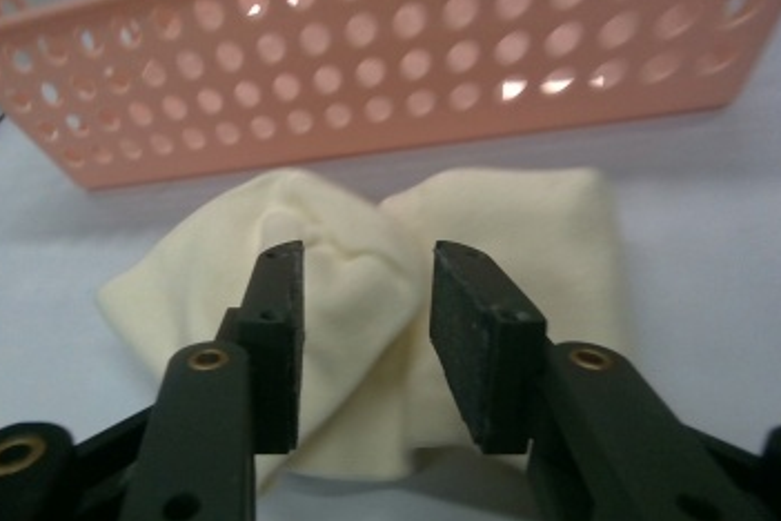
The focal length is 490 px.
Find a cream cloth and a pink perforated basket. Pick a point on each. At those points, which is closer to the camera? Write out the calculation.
Cream cloth: pixel (532, 217), depth ~ 10.8 cm
Pink perforated basket: pixel (163, 83), depth ~ 17.2 cm
Depths: 10.8 < 17.2
Closer: cream cloth
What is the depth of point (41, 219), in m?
0.227
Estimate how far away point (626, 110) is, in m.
0.164
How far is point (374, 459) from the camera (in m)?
0.116
